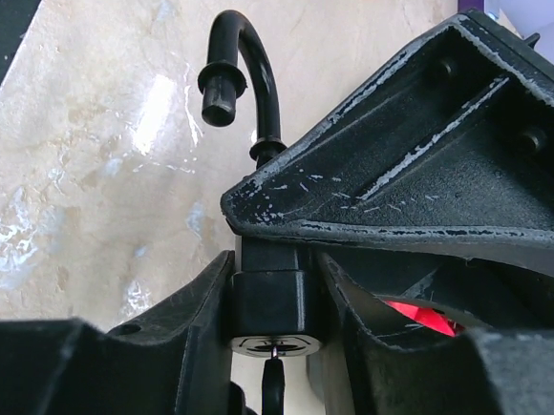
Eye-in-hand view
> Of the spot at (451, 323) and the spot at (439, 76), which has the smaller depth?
the spot at (439, 76)
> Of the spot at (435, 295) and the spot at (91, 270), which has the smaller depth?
the spot at (435, 295)
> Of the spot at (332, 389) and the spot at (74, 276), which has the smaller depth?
the spot at (332, 389)
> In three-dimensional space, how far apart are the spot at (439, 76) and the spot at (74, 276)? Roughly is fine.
~229 millimetres
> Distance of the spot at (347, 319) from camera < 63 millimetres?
nope
